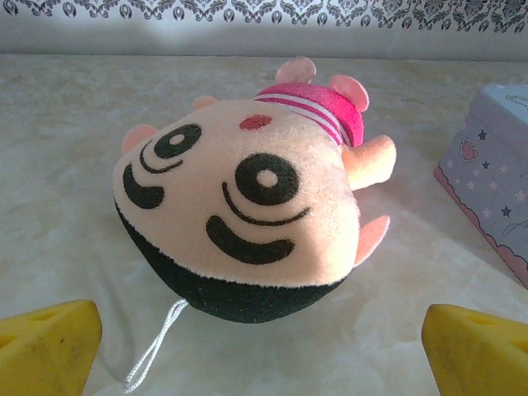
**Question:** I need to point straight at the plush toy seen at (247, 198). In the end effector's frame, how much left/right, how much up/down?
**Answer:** 0.5cm left, 2.2cm up

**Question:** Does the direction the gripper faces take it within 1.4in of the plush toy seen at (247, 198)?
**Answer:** Yep

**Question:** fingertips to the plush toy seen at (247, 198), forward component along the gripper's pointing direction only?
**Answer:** 3.5cm

